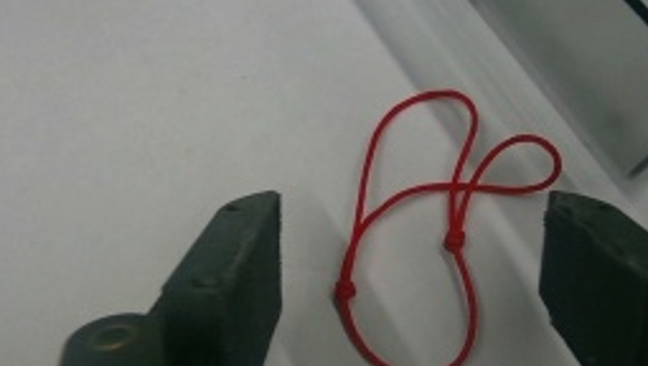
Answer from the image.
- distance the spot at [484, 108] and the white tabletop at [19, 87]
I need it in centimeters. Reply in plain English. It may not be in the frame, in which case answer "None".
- That's roughly 11.6 cm.
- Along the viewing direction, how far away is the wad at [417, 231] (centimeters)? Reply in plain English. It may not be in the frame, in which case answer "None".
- None
